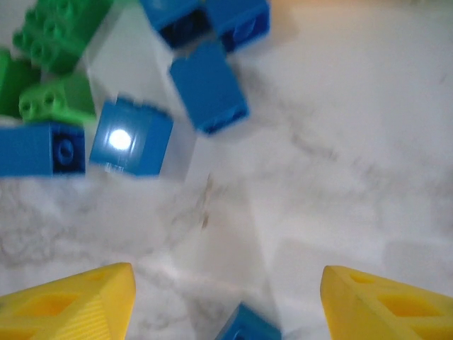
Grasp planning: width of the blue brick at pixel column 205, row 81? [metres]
0.031 metres

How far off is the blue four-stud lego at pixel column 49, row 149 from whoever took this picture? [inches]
6.4 inches

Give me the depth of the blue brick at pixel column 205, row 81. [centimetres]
14.9 centimetres

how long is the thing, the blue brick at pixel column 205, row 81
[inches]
1.9 inches

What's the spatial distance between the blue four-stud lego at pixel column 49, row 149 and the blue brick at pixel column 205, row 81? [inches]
3.9 inches

